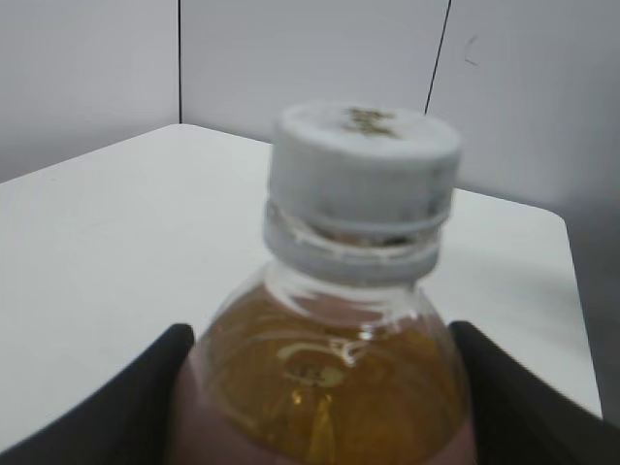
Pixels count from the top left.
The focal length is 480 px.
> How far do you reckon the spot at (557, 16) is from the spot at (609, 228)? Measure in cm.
Best guess: 25.6 centimeters.
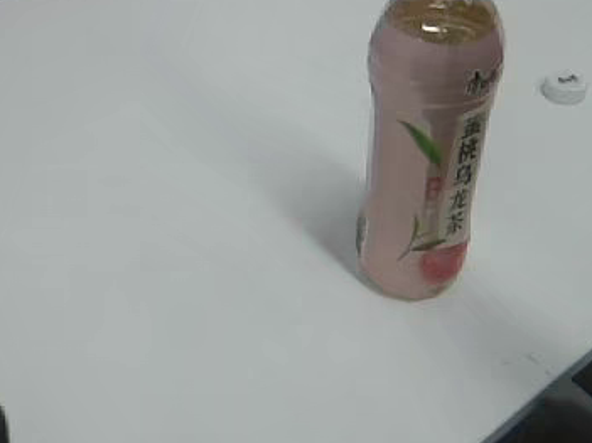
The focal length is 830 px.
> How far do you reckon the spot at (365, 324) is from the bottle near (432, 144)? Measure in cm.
Best guess: 11.7 centimeters.
